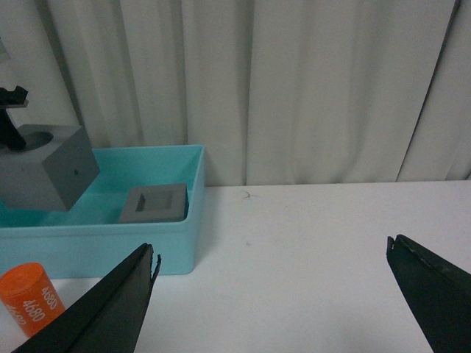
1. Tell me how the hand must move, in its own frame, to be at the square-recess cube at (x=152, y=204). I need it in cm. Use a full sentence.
The hand-frame displacement from the fingertips to the square-recess cube at (x=152, y=204) is 13.8 cm to the left, 18.9 cm down and 29.7 cm forward.
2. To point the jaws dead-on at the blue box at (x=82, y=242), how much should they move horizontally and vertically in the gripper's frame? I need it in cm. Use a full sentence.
Aligning the claw with the blue box at (x=82, y=242) in the gripper's frame takes 20.5 cm to the left and 18.7 cm down.
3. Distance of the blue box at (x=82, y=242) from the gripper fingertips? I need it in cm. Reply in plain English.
Straight-line range from the fingertips to the blue box at (x=82, y=242): 34.6 cm.
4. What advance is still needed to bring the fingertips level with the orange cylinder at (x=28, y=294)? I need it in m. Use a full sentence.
Moving straight along its axis, the tool tip reaches the level of the orange cylinder at (x=28, y=294) after 0.131 m.
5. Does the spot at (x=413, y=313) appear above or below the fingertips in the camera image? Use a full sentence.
In the camera image, the spot at (x=413, y=313) is below the fingertips.
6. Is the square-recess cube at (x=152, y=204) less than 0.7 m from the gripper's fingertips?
Yes
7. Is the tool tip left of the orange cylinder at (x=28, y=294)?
No
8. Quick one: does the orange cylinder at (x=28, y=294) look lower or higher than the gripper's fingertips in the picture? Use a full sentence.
In the picture, the orange cylinder at (x=28, y=294) appears lower than the gripper's fingertips.
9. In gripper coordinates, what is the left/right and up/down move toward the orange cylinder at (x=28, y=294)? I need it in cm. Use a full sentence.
To line the gripper up with the orange cylinder at (x=28, y=294) in its own frame, it should move 23.1 cm to the left and 19.2 cm down.
